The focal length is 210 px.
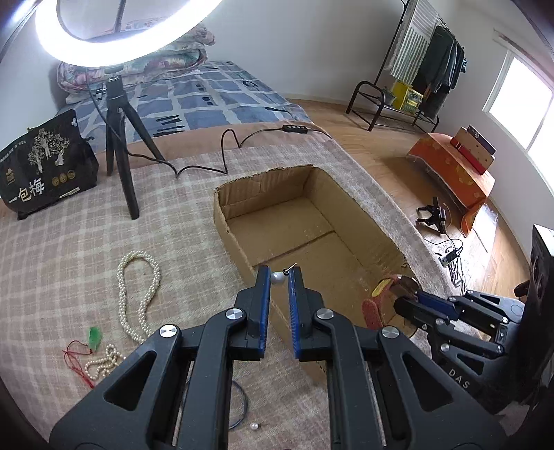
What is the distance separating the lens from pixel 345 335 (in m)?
0.064

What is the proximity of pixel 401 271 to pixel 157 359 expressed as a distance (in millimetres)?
277

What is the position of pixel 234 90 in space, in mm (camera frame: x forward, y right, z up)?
(693, -165, 487)

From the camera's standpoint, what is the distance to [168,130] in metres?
0.436

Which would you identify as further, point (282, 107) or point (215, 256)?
point (282, 107)

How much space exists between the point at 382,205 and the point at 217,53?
141.8 centimetres

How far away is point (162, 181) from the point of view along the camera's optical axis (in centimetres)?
30.9

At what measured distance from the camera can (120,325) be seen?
16.6 cm

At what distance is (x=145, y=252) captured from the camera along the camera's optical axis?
0.756ft

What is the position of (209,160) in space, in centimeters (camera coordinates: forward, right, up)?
(36.4, -12.4, 10.6)

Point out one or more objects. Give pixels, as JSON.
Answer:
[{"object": "pearl earring", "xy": [277, 278]}]

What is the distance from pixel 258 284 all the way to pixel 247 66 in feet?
5.333

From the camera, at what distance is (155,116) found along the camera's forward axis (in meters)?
0.476

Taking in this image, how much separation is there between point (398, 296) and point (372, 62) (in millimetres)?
2275

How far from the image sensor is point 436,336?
99 mm

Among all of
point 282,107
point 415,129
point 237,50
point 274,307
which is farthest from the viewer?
point 415,129

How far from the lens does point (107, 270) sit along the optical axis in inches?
7.81

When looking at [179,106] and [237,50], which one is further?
[237,50]
